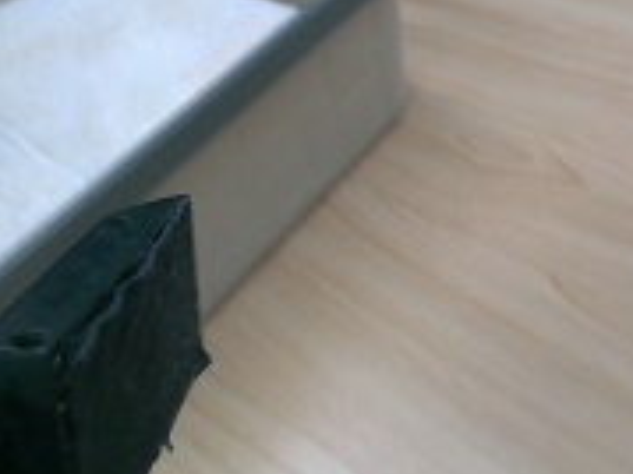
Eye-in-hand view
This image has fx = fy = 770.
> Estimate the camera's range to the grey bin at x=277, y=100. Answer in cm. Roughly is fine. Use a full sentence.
The grey bin at x=277, y=100 has a depth from the camera of 27 cm.
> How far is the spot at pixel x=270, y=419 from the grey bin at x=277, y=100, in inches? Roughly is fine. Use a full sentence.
Measured in 3D, the distance from the spot at pixel x=270, y=419 to the grey bin at x=277, y=100 is 4 in.
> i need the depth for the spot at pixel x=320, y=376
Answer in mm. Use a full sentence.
In camera coordinates, the spot at pixel x=320, y=376 has a depth of 269 mm.
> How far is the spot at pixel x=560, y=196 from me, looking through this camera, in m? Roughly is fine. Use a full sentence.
Along the camera's viewing axis, the spot at pixel x=560, y=196 is 0.30 m out.
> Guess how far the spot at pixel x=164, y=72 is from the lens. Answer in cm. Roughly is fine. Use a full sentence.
The range from the camera to the spot at pixel x=164, y=72 is 32 cm.
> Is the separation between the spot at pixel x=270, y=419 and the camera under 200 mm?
No
